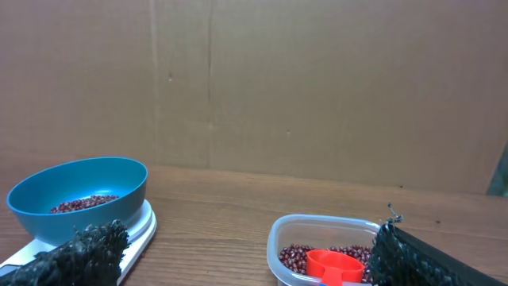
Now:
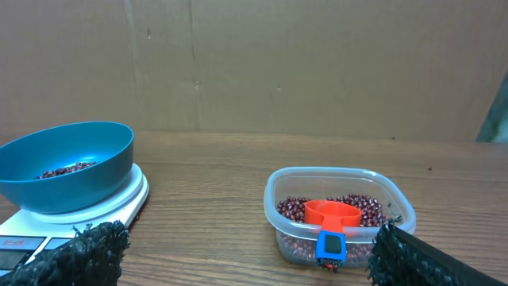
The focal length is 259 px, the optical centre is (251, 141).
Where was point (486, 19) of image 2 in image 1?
[488, 78]
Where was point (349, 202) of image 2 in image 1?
[352, 254]
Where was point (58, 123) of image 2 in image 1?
[77, 153]
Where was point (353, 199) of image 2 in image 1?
[356, 251]
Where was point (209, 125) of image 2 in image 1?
[219, 163]
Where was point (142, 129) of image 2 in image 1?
[155, 163]
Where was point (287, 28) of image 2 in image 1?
[298, 78]
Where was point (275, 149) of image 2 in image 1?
[281, 192]
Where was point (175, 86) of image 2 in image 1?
[190, 125]
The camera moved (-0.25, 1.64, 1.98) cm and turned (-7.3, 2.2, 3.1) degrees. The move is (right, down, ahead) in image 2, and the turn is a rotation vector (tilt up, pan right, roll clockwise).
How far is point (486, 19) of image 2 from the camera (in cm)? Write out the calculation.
In image 1: (488, 78)
Lens distortion: small
Corrected for the turn = (488, 78) rotated by (7.3, -2.2, -3.1) degrees = (475, 32)
Disparity in y = 32 - 19 = 13 px
Pixels from centre = 32 - 141 = -109 px
Depth = (focal length · move down - pixels from centre · move ahead) / disparity = (259 · 1.64 - (-109) · 1.98) / 13 = (424.76 - (-215.82)) / 13 = 640.58 / 13 = 49.3 cm
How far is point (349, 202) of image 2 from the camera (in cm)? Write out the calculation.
In image 1: (352, 254)
Lens distortion: small
Corrected for the turn = (352, 254) rotated by (7.3, -2.2, -3.1) degrees = (341, 210)
Disparity in x = 341 - 349 = -8 px, too small to triangulate
Estimated depth ≈ 33.6 cm
